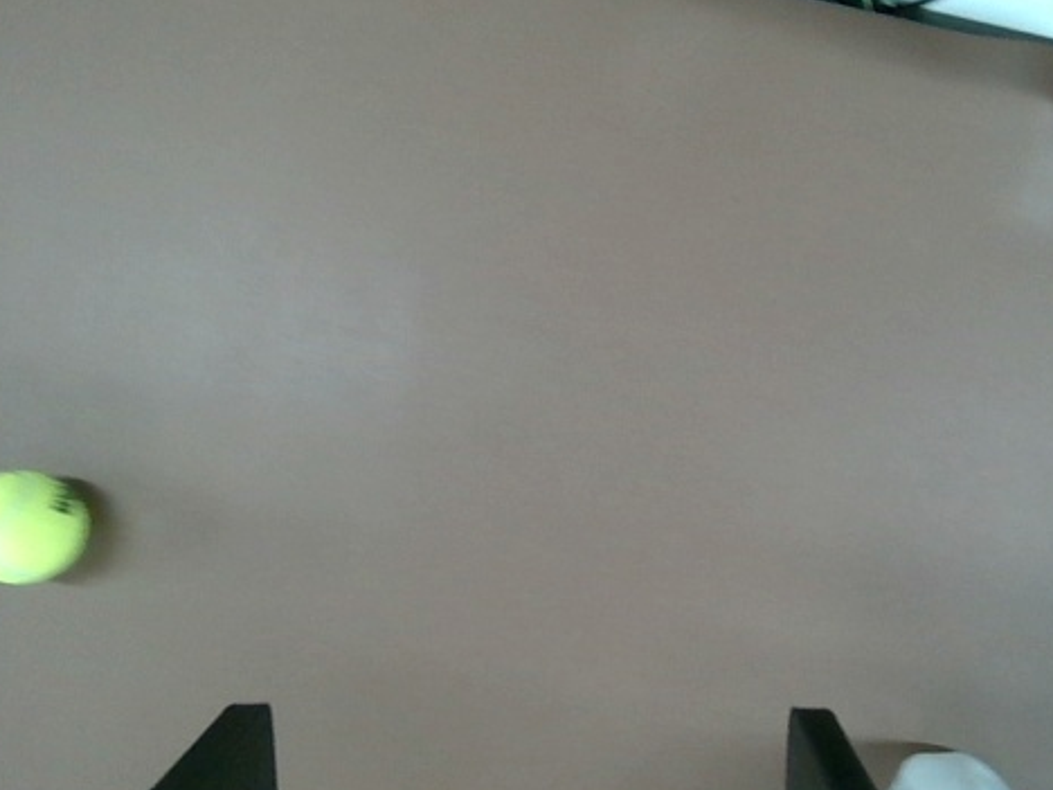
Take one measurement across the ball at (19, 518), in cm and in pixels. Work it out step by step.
True size ≈ 6.7 cm
Edges: (19, 471), (19, 584)
Size in pixels = 584 − 471 = 113 px
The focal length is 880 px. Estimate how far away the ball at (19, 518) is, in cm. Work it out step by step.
Distance from the camera = focal length × true size / size in pixels = 880 × 6.7 / 113 = 52.2 cm
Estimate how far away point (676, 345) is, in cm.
55.1
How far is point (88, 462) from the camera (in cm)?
56.0
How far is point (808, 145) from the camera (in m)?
0.549
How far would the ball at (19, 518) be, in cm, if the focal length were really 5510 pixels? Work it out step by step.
Distance from the camera = focal length × true size / size in pixels = 5510 × 6.7 / 113 = 326.7 cm
